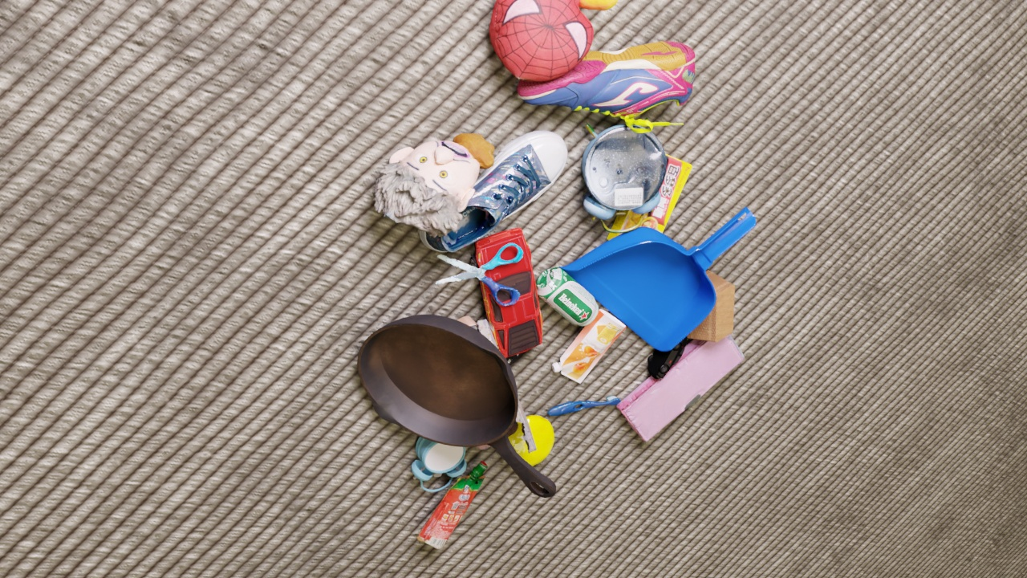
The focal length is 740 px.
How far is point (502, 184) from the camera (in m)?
0.94
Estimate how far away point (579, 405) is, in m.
1.21
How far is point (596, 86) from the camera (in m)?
0.92
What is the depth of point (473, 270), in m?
0.99
